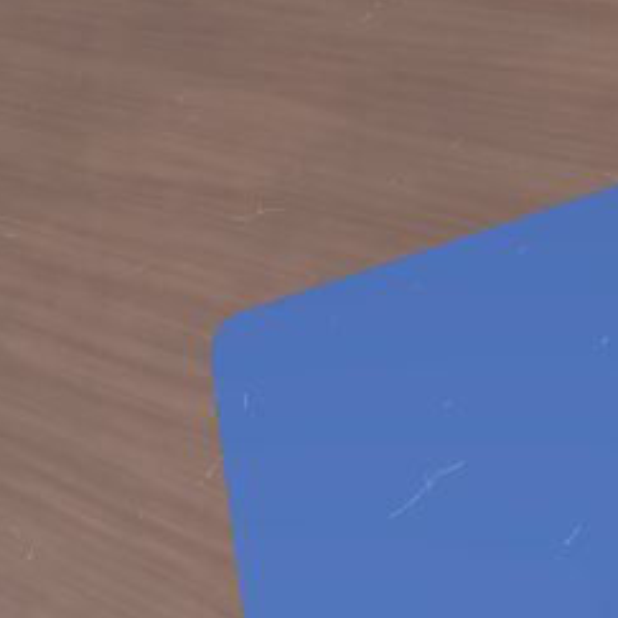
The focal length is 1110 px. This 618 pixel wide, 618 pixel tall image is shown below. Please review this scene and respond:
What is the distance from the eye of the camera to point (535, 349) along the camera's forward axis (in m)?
0.333

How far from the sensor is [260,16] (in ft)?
1.358

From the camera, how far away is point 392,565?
336 millimetres

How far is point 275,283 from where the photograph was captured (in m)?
0.381

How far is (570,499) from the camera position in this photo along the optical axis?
318 millimetres

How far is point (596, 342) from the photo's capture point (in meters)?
0.325
